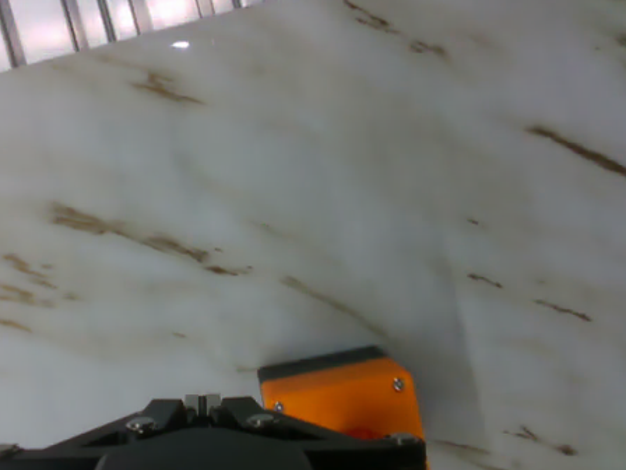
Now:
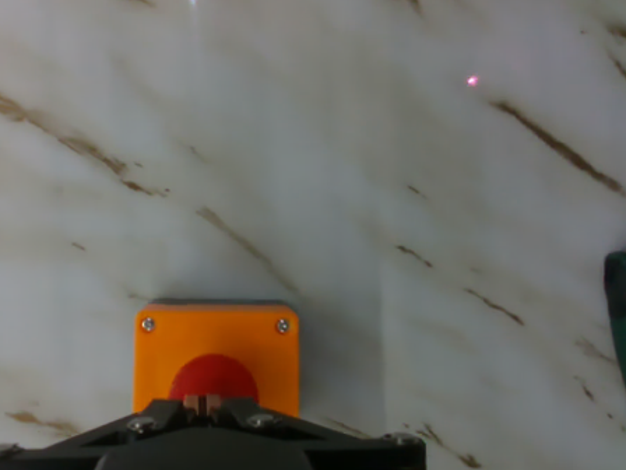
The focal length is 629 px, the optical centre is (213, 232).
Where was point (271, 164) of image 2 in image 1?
[339, 225]
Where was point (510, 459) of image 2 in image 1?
[601, 441]
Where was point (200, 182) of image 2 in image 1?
[278, 254]
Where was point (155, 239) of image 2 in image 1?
[248, 314]
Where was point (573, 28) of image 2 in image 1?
[587, 46]
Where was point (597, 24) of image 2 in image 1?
[607, 38]
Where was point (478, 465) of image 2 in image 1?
[574, 452]
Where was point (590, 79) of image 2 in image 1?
[610, 89]
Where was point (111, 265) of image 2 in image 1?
[213, 346]
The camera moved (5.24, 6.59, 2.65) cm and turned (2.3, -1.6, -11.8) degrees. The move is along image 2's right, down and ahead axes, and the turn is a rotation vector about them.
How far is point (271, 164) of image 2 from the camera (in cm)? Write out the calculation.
Same point in image 1: (339, 225)
Lens distortion: small
With the camera's turn undone = (339, 225) rotated by (-2.3, 1.6, 11.8) degrees = (354, 278)
Parallax in y = 278 - 164 = 114 px
Pixels from centre = 278 - 232 = 46 px
Depth = (focal length * move down - pixels from centre * move ahead) / parallax = (629 * 6.59 - 46 * 2.65) / 114 = (4145.11 - 121.9) / 114 = 4023.21 / 114 = 35.3 cm
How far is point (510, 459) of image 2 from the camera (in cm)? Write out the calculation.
Same point in image 1: (601, 441)
Lens distortion: small
With the camera's turn undone = (601, 441) rotated by (-2.3, 1.6, 11.8) degrees = (577, 553)
Parallax in y = 553 - 459 = 94 px
Pixels from centre = 553 - 232 = 321 px
Depth = (focal length * move down - pixels from centre * move ahead) / parallax = (629 * 6.59 - 321 * 2.65) / 94 = (4145.11 - 850.65) / 94 = 3294.46 / 94 = 35.0 cm
